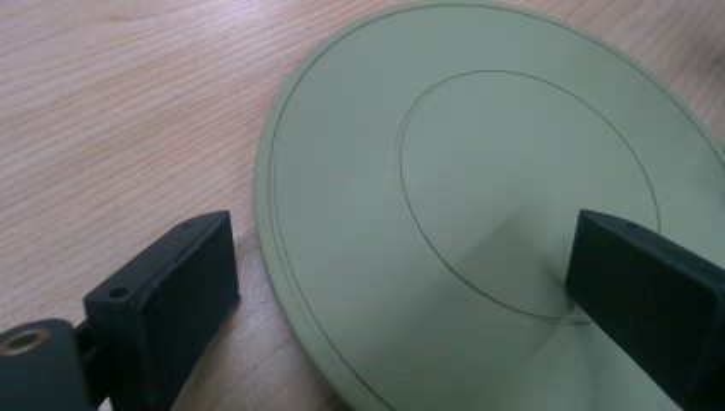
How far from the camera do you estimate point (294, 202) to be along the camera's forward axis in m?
0.09

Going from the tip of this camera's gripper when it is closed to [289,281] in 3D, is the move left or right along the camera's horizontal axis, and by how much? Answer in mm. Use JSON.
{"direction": "left", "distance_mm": 25}

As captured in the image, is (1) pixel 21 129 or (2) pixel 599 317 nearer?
(2) pixel 599 317

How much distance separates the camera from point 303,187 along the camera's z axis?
3.51 inches

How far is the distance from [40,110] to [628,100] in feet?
0.61

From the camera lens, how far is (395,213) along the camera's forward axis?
90 mm

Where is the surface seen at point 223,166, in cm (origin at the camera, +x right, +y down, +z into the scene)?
(-4.2, -1.2, 11.2)

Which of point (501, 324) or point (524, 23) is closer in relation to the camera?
point (501, 324)

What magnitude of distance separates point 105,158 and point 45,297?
0.04 meters

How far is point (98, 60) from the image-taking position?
12.0 cm

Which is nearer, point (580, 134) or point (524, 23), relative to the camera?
point (580, 134)

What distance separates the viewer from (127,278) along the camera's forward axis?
60 millimetres

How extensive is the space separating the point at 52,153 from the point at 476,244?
119 mm

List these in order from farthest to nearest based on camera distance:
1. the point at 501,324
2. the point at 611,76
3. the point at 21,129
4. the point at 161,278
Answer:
the point at 611,76 > the point at 21,129 > the point at 501,324 > the point at 161,278

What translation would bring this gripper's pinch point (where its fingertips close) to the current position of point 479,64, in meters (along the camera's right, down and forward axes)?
(0.028, -0.053, 0.006)

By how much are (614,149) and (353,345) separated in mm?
96

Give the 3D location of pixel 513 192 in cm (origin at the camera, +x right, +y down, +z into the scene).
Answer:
(4.0, -0.3, 9.8)

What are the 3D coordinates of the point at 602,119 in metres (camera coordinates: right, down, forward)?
(0.076, -0.028, 0.117)

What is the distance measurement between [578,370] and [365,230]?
0.185 feet

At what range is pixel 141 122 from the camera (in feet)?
0.37

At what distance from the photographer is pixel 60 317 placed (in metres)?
0.09

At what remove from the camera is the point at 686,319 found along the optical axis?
60mm

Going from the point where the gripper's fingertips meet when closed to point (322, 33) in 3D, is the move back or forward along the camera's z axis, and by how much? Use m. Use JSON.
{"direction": "forward", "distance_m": 0.028}

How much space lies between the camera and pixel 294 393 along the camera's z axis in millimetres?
91

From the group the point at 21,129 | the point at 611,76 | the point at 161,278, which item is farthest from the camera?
the point at 611,76

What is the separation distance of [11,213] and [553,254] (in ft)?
0.46

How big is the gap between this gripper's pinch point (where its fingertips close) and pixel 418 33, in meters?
0.07
